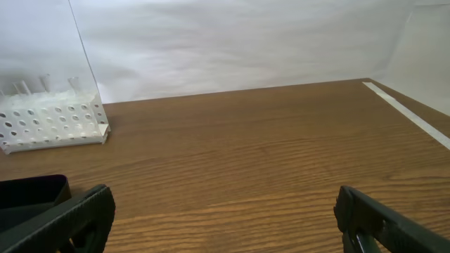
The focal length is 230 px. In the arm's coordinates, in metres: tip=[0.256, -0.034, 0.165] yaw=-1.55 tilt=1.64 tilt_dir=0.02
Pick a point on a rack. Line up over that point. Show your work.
Rack: at (52, 123)
Where the gripper would land: below the picture
Error right in the picture ~ -0.339 m
Error up in the picture ~ 0.270 m
Picture right, in the arm's axes = (cos(yaw), sin(yaw)) = (cos(-1.55), sin(-1.55)) = (0.021, -1.000)
Picture up, in the arm's axes = (-sin(yaw), cos(yaw)) = (1.000, 0.021)
Move = error right * picture right + error up * picture up = -0.339 * (0.021, -1.000) + 0.270 * (1.000, 0.021) = (0.263, 0.345) m
New position = tip + move = (0.256, -0.034) + (0.263, 0.345) = (0.519, 0.311) m
Distance to move = sqrt(0.263**2 + 0.345**2) = 0.434 m
Lined up to begin with (within 0.02 m)? 0.434 >= 0.02, so no
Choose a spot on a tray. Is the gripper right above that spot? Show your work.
Tray: at (31, 191)
Where the gripper would land: below the picture
Error right in the picture ~ -0.277 m
Error up in the picture ~ 0.134 m
Picture right, in the arm's axes = (cos(yaw), sin(yaw)) = (cos(-1.55), sin(-1.55)) = (0.021, -1.000)
Picture up, in the arm's axes = (-sin(yaw), cos(yaw)) = (1.000, 0.021)
Move = error right * picture right + error up * picture up = -0.277 * (0.021, -1.000) + 0.134 * (1.000, 0.021) = (0.128, 0.280) m
New position = tip + move = (0.256, -0.034) + (0.128, 0.280) = (0.384, 0.246) m
Distance to move = sqrt(0.128**2 + 0.280**2) = 0.308 m
Lined up (within 0.02 m)? 0.308 >= 0.02, so no
